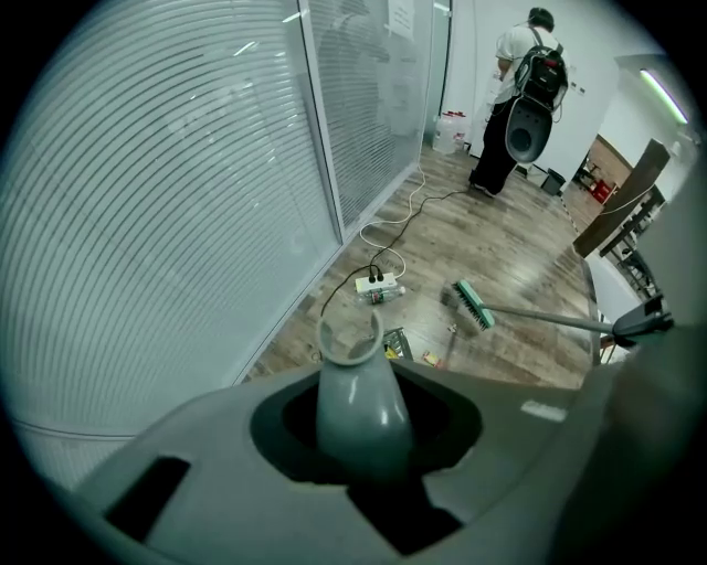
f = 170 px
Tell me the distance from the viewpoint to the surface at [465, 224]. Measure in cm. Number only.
108.3

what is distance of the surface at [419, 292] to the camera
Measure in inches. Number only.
33.4

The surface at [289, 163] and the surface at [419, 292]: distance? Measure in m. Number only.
0.813

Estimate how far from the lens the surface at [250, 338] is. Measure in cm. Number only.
68.0

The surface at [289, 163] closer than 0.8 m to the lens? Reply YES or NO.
YES.

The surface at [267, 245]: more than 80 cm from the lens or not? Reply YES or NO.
NO.

